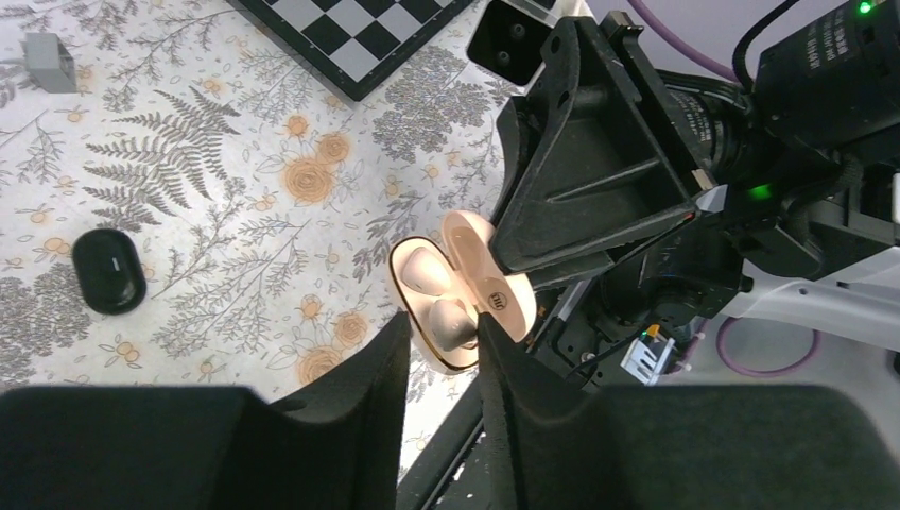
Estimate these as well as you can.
How much farther forward along the tool axis is the beige charging case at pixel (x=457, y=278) than the fingertips, in inches? I'd say 0.9 inches.
Tell me how far into the scene the beige earbud at pixel (x=454, y=329) sits, measured from the camera. Use inches. Roughly 6.3 inches from the viewpoint.
Estimate the distance from the camera to the small cream earbud at pixel (x=422, y=275). Use inches. The camera is 6.4 inches from the small cream earbud at pixel (x=422, y=275).
